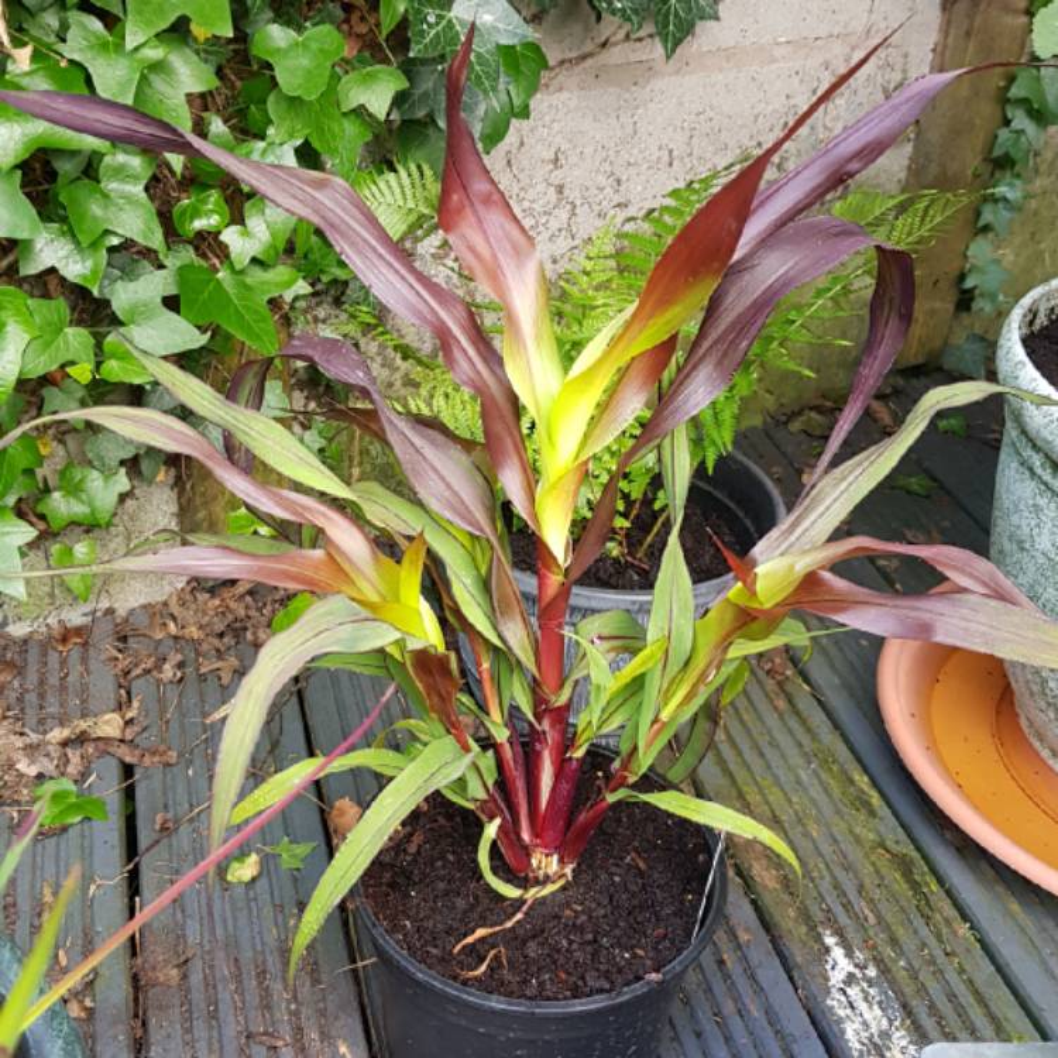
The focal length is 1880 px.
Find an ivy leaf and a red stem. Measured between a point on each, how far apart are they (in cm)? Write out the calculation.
Ivy leaf: pixel (227, 303), depth ≈ 142.5 cm
Red stem: pixel (549, 686), depth ≈ 112.5 cm
Difference across the image ≈ 35.7 cm
Depth difference = 142.5 - 112.5 = 30.0 cm
Total distance = sqrt(difference across the image^2 + depth difference^2) = sqrt(35.7^2 + 30.0^2) = 46.6 cm
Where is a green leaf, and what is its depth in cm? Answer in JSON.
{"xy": [271, 677], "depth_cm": 96.5}
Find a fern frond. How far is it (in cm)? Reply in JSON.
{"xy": [401, 196], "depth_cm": 138.5}
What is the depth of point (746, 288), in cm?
101.9
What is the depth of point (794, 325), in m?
1.364
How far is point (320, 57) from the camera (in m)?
1.367
